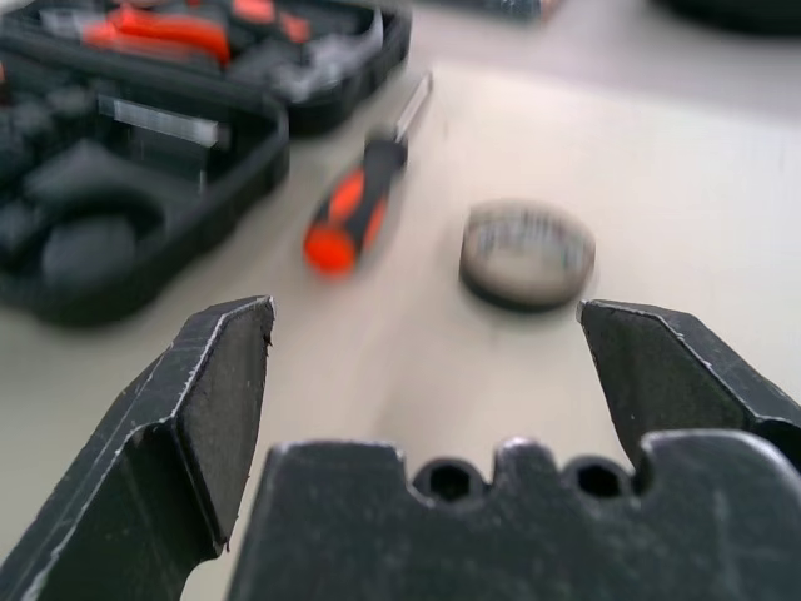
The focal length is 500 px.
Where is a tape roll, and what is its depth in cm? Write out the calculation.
Pixel: (526, 253)
Opposite edges: (462, 248), (594, 265)
Span in pixels = √((594 - 462)² + (265 - 248)²) = 133 px
Physical span ≈ 4.9 cm
Distance = focal length × physical span / span in pixels = 500 × 4.9 / 133 = 18.4 cm
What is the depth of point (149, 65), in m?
0.25
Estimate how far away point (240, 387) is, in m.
0.08
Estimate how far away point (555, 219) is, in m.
0.20
